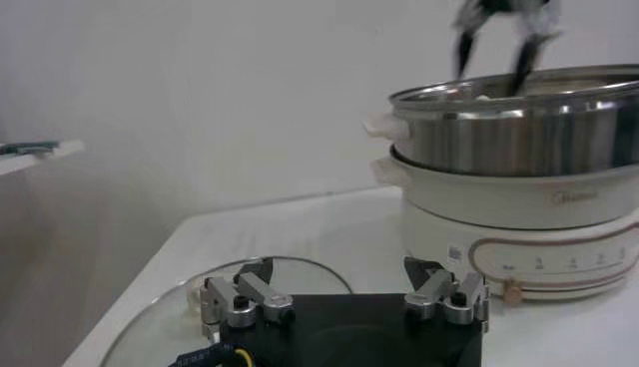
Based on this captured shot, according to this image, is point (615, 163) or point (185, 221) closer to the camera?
point (615, 163)

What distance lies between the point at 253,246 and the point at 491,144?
398 mm

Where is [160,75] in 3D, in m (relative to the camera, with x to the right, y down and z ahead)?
(-0.315, -0.216, 0.633)

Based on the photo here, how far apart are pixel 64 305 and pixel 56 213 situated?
0.242 meters

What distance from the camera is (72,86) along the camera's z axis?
2.060 feet

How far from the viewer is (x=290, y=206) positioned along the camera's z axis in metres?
0.696

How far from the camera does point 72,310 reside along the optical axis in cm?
78.6

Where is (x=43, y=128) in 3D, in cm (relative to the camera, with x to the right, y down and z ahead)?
(-55.9, -11.7, 64.9)

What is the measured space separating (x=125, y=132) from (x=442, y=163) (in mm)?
623

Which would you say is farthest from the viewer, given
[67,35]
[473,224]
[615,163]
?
[67,35]

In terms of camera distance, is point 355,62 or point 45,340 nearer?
point 355,62

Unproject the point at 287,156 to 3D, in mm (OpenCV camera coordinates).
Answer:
(-76, -65, 702)

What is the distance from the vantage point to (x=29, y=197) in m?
0.691

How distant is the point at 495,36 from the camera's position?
64.9 centimetres

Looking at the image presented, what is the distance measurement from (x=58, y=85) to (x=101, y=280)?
441mm

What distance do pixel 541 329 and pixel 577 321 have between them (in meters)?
0.038

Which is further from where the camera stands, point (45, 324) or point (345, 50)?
point (45, 324)

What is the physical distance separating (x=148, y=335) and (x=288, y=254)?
0.212 metres

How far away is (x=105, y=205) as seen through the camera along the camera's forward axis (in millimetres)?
709

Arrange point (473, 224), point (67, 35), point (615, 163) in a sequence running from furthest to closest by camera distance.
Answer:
point (67, 35) > point (473, 224) > point (615, 163)

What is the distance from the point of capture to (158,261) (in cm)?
54.7

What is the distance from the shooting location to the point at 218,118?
66.7 cm

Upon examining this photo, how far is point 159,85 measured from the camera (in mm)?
639
